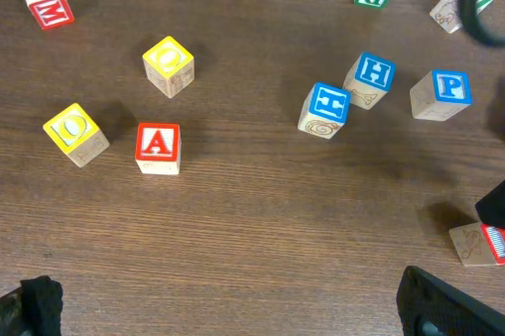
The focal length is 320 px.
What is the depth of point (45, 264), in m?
0.235
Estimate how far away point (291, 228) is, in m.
0.254
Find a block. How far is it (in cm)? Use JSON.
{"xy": [72, 129], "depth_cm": 23.5}
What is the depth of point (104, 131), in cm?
26.9
